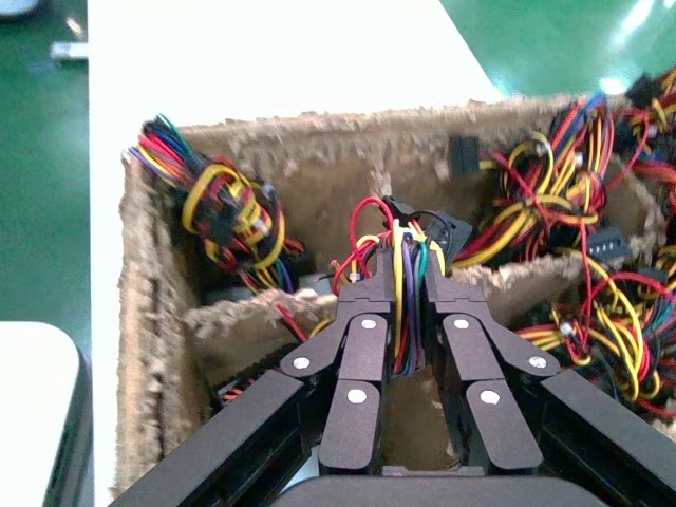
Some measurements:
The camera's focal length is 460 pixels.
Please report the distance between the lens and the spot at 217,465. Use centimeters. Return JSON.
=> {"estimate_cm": 7.3}
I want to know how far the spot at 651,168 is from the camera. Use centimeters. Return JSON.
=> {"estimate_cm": 24.9}
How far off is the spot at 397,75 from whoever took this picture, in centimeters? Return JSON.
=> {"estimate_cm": 62.2}
